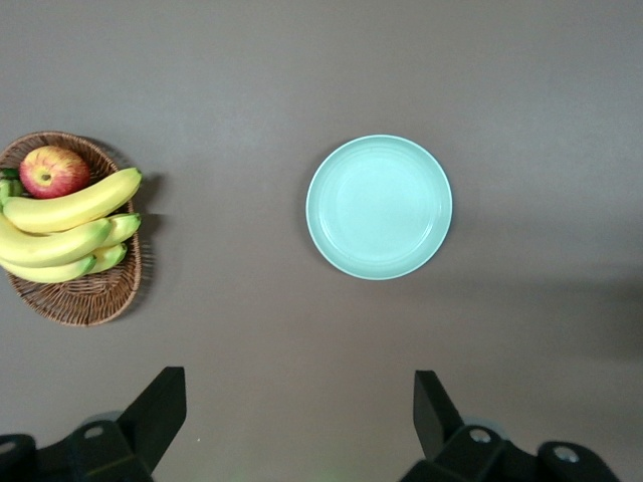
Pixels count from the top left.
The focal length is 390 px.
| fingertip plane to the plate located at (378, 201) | 39 cm |
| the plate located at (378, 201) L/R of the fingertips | right |
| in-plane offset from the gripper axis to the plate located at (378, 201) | right by 9 cm, then up by 9 cm |
